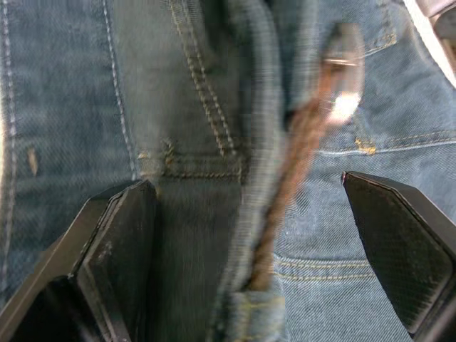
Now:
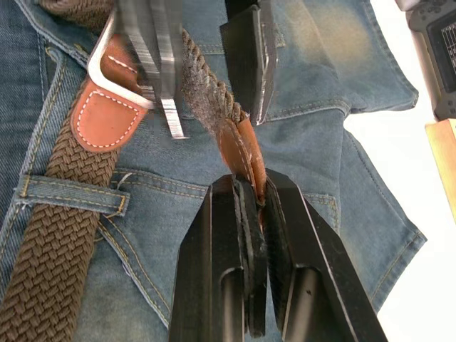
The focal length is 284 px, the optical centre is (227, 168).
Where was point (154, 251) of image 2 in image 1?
out of view
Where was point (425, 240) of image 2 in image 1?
out of view
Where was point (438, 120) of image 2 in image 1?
out of view
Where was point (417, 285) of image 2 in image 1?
out of view
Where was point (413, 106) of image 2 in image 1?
out of view
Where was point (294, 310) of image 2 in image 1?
on the gripper
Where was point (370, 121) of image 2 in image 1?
hidden
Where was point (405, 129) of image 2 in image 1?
out of view
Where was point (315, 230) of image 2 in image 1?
on the gripper
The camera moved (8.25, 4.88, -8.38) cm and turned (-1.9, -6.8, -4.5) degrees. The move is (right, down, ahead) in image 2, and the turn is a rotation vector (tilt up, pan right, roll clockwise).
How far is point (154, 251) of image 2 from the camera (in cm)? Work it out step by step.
In image 1: out of view, so can't triangulate
Estimated depth ≈ 19.1 cm
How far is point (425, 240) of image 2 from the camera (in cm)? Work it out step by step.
In image 1: out of view, so can't triangulate
Estimated depth ≈ 33.8 cm
